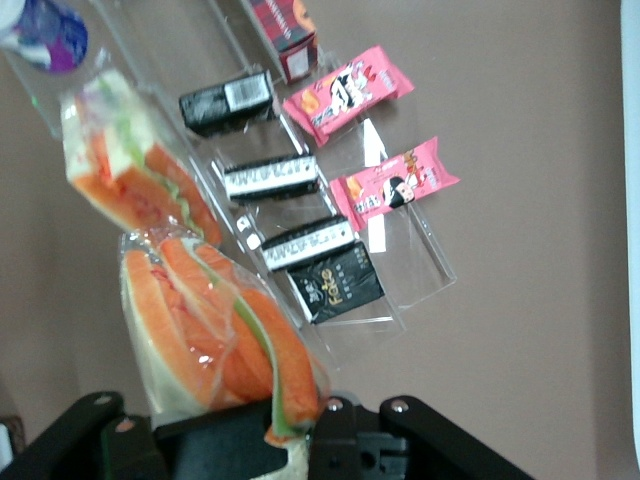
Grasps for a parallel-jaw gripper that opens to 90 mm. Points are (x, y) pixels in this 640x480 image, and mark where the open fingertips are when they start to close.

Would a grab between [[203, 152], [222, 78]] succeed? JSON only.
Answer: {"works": true}

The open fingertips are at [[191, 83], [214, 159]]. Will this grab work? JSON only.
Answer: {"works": true}

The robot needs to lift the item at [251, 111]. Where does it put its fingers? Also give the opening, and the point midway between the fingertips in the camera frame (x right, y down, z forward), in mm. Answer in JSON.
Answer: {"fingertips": [[182, 123], [284, 94]], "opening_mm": 89, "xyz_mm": [-77, -111, 324]}

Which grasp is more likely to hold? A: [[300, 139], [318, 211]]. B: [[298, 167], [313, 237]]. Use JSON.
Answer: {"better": "A", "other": "finger_hits_object"}

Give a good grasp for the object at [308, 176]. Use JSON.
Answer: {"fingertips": [[268, 151], [280, 212]]}

